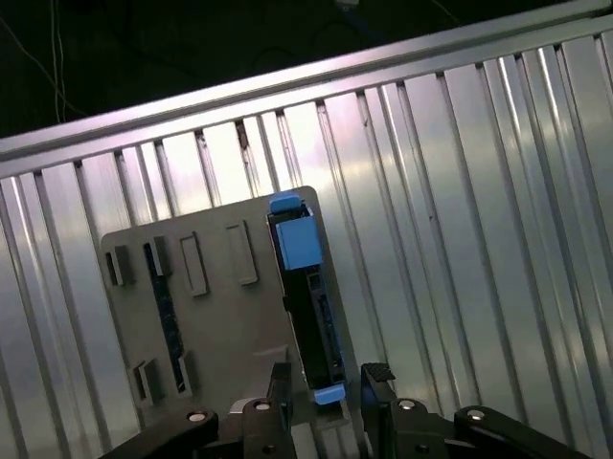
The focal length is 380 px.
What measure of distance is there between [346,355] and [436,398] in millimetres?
101

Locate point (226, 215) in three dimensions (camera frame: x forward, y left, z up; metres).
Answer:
(0.354, 0.072, 0.017)

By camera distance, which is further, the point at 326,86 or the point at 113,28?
the point at 113,28

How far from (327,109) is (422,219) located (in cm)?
14.1

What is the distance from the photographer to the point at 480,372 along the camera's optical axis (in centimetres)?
36.8

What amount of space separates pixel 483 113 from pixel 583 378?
278mm

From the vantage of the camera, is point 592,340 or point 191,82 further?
point 191,82

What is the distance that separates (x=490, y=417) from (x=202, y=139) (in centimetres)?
33.7

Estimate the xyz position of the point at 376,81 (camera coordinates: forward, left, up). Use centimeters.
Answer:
(36.4, -7.0, 14.7)

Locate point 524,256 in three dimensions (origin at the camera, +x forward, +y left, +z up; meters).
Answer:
(0.370, -0.216, -0.022)

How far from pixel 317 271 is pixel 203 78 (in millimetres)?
1141

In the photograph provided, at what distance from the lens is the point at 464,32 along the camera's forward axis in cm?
36.3

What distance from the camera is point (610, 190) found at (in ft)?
1.209

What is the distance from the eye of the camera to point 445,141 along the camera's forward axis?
1.206 ft

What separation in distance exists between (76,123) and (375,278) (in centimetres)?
32.3

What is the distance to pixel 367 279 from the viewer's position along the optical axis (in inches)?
14.53

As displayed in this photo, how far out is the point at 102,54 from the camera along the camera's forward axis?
3.875ft

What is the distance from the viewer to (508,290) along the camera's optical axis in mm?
368

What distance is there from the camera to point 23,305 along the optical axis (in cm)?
36.2

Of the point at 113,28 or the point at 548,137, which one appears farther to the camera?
the point at 113,28

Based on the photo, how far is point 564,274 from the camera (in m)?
0.369
